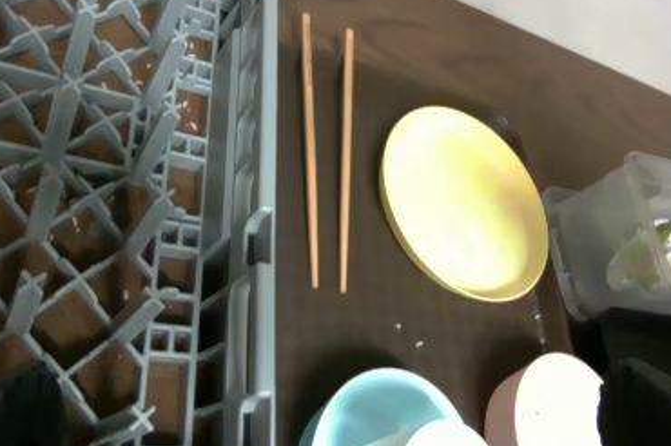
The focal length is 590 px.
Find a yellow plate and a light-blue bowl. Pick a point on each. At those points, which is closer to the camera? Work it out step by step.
Yellow plate: at (461, 200), depth ≈ 53.2 cm
Light-blue bowl: at (385, 401), depth ≈ 37.7 cm
Depths: 37.7 < 53.2
Closer to the camera: light-blue bowl
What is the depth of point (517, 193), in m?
0.56
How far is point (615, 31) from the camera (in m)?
0.74
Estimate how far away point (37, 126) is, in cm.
36.5
